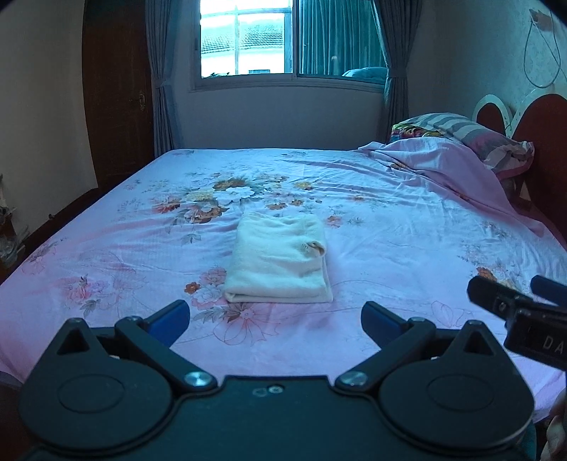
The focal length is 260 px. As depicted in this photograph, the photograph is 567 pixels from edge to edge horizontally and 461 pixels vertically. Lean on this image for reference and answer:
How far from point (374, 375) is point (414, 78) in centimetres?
244.7

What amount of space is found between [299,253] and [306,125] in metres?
1.803

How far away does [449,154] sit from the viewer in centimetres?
87.6

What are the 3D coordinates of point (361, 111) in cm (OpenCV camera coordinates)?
(71.1, -108.1, 194.2)

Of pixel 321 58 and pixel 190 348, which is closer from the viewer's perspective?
pixel 190 348

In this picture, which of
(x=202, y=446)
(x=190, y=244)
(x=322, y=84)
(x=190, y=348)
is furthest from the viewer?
(x=322, y=84)

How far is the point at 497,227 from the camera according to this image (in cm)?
69.6

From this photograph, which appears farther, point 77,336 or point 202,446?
point 77,336

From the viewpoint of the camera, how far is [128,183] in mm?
1014

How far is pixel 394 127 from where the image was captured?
4.166ft

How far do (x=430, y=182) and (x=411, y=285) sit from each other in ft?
2.166

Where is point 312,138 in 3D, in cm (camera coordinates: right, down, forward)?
(29.4, -85.2, 207.5)

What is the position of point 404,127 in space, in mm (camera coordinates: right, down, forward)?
(684, -604, 1206)

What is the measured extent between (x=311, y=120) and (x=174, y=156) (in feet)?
3.938

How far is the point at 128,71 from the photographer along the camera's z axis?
1.780m

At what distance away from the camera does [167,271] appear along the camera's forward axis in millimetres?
531

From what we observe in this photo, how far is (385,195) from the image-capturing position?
86.2 centimetres

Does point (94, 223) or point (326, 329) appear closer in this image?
point (326, 329)

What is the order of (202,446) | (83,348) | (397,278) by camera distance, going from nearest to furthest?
(202,446) < (83,348) < (397,278)

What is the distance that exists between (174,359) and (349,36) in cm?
265.5

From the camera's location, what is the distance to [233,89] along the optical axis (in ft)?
6.323

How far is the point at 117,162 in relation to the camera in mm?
2258

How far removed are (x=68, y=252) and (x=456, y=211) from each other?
4.087ft
